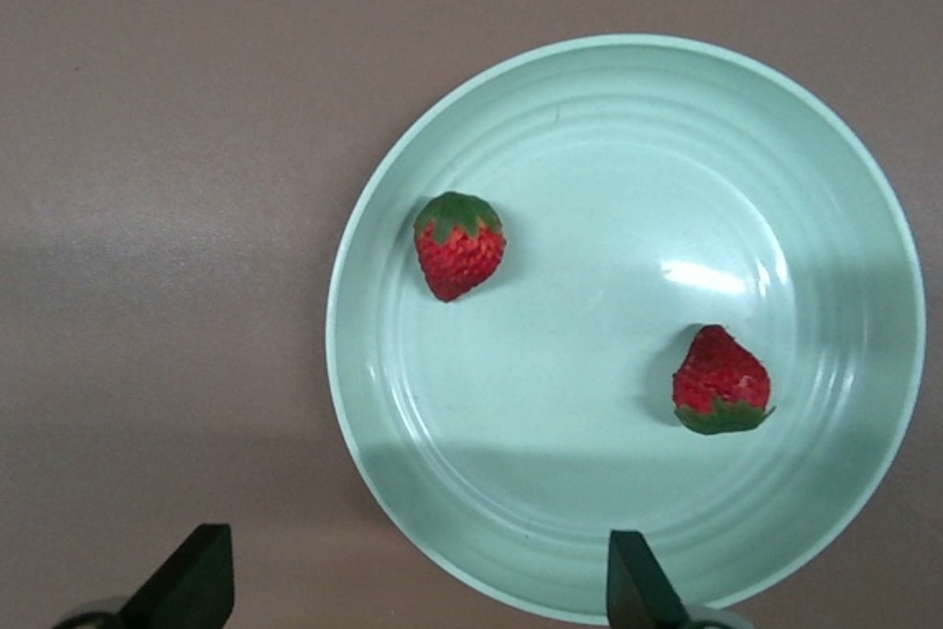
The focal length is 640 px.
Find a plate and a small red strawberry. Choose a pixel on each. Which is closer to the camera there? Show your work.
Plate: pixel (677, 191), depth ≈ 22.6 cm
Small red strawberry: pixel (461, 241), depth ≈ 20.5 cm
Comparison: 20.5 < 22.6
Answer: small red strawberry
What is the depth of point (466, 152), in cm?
22.1
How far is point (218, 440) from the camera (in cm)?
24.7
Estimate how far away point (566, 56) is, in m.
0.20
